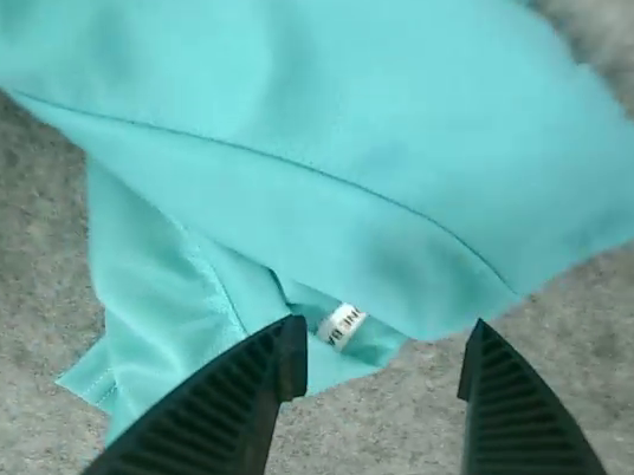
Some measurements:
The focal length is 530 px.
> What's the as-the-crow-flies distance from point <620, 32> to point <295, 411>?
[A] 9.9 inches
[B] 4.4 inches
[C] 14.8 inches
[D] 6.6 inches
D
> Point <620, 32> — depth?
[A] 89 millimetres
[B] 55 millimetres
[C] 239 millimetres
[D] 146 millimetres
D
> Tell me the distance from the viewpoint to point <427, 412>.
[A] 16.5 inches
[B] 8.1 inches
B
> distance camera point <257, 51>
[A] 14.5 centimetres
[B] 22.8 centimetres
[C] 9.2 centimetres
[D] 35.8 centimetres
A
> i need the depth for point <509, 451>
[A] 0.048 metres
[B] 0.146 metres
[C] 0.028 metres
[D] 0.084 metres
D
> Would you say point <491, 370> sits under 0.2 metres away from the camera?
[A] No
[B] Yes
B
